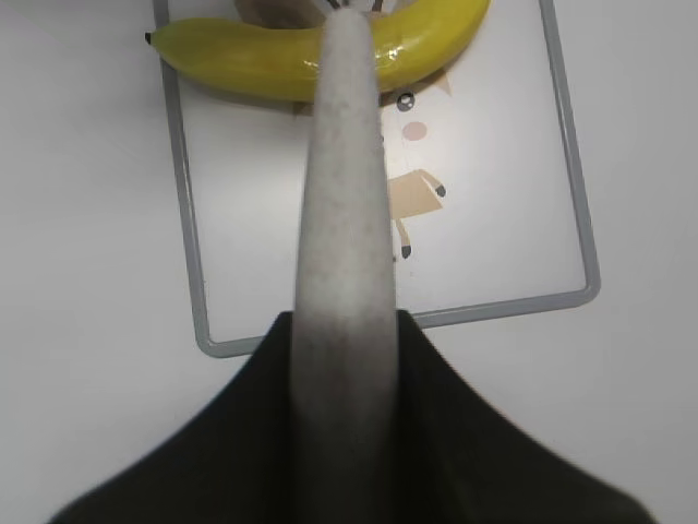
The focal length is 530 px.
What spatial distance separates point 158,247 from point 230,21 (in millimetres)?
129

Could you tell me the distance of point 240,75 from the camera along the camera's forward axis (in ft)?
0.91

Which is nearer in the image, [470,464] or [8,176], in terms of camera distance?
[470,464]

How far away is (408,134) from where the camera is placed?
300 millimetres

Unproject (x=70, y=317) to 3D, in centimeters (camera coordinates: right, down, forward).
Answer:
(-15.9, 4.2, 30.5)

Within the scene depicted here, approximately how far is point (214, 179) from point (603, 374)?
24.2 cm

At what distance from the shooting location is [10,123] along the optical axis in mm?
311

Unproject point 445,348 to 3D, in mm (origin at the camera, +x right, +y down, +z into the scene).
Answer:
(53, 60, 300)

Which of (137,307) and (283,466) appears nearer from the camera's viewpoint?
(283,466)

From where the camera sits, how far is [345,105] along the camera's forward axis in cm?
10.8

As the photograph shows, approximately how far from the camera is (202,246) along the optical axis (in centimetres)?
30.1

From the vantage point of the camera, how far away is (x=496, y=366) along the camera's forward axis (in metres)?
0.30

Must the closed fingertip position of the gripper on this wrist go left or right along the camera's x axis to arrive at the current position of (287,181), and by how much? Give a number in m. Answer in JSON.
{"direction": "left", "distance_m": 0.035}

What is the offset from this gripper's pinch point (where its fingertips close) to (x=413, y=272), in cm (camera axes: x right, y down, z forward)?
(3.6, -0.9, 17.5)

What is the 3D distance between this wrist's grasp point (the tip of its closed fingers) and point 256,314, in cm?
18.4

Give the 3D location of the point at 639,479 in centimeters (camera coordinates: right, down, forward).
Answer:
(15.7, 12.9, 29.3)

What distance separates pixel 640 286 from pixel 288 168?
206 millimetres

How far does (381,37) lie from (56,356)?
24.8 cm

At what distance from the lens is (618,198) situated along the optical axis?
30.0 cm

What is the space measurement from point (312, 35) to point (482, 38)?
98 millimetres

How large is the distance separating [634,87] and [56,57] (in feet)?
1.08

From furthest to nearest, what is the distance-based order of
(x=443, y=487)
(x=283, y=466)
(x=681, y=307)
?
(x=681, y=307), (x=283, y=466), (x=443, y=487)

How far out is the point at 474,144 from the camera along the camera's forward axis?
11.79 inches

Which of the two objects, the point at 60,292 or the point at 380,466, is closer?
the point at 380,466

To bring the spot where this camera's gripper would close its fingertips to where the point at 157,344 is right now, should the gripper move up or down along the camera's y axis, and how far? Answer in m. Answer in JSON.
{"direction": "down", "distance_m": 0.032}

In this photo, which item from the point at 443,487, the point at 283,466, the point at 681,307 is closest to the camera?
the point at 443,487

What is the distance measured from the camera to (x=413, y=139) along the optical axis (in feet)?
0.98
